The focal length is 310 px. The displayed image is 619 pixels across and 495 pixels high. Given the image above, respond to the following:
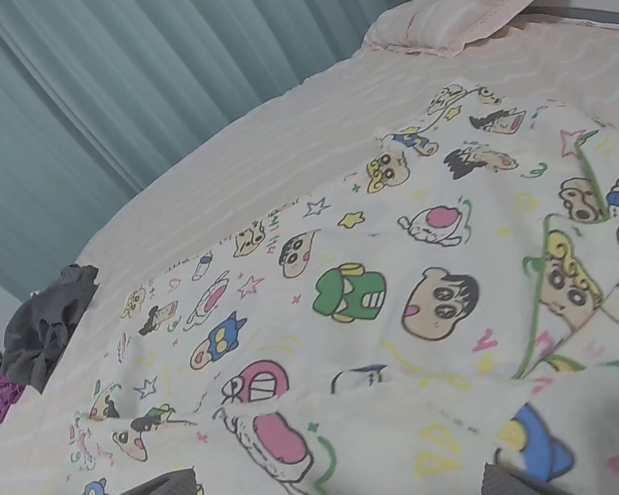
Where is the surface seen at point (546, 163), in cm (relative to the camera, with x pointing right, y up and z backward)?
(16.3, 6.8, -18.3)

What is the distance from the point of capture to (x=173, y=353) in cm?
25.4

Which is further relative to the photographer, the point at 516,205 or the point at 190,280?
the point at 190,280

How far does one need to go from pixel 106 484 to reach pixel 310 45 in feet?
5.427

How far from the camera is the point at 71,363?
0.405 metres

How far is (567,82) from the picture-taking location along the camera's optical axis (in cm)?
26.6

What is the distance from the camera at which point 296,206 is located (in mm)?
323

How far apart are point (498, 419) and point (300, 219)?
9.59 inches

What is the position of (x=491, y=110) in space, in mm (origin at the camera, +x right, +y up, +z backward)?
(175, 145, -273)

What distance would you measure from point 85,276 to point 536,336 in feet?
2.968

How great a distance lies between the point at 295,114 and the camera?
72.0 cm

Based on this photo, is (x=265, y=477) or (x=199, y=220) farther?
(x=199, y=220)

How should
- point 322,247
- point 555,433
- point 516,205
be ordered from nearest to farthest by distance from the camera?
1. point 555,433
2. point 516,205
3. point 322,247

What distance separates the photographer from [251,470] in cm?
12.0

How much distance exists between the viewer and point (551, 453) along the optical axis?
62 millimetres

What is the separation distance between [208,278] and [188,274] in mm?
51

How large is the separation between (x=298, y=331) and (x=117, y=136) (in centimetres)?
173.8

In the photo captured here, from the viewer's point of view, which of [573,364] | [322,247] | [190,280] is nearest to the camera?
[573,364]

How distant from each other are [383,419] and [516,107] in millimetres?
292

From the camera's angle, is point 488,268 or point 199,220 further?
point 199,220

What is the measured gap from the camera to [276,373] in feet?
0.561

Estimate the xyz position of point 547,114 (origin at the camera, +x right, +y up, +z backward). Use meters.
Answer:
(0.171, 0.109, -0.187)

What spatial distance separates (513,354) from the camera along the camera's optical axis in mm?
103
